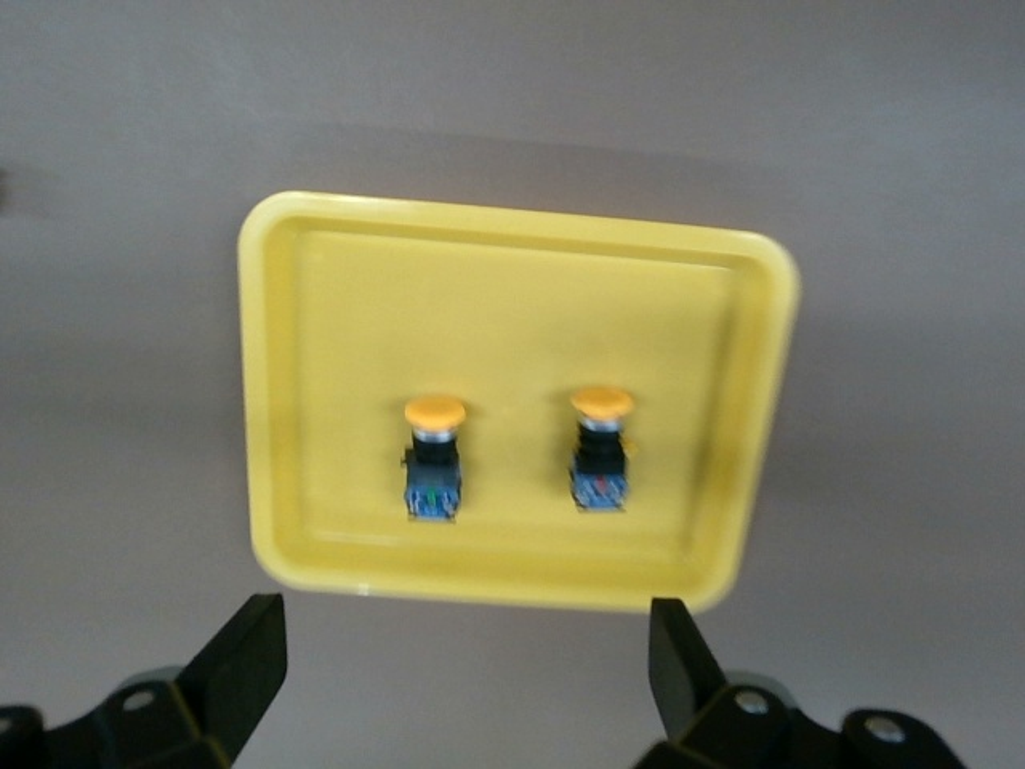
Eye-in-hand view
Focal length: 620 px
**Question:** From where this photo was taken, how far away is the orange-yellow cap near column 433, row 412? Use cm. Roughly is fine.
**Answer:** Approximately 40 centimeters.

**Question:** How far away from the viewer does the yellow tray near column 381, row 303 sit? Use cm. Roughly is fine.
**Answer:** Approximately 39 centimeters.

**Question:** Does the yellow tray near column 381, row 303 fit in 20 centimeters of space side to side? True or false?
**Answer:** False.

